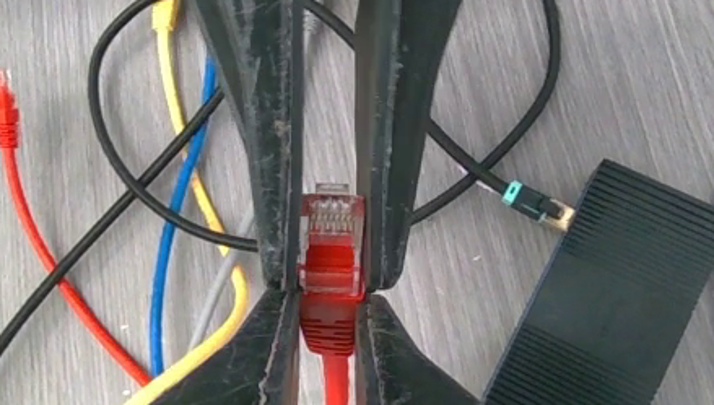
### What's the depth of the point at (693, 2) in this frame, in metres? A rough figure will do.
Somewhere near 0.39 m.

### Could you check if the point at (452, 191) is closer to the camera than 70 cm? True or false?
True.

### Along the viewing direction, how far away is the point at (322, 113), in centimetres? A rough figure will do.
Roughly 39 cm.

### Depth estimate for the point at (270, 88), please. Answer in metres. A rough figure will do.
Roughly 0.11 m from the viewpoint.

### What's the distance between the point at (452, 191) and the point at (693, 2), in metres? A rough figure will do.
Roughly 0.17 m in a straight line.

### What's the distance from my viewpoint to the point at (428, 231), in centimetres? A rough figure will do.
37 cm, roughly.

